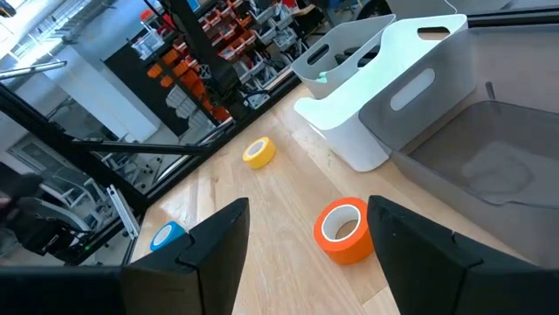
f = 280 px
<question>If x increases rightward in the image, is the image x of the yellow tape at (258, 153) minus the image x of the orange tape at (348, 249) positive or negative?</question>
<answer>negative</answer>
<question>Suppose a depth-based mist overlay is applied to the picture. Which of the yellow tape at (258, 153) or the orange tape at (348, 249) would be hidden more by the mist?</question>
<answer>the yellow tape</answer>
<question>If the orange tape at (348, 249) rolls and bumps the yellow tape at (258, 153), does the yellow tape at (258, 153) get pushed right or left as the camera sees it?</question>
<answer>left</answer>
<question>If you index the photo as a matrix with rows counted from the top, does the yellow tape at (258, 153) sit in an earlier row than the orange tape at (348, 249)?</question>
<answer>yes</answer>
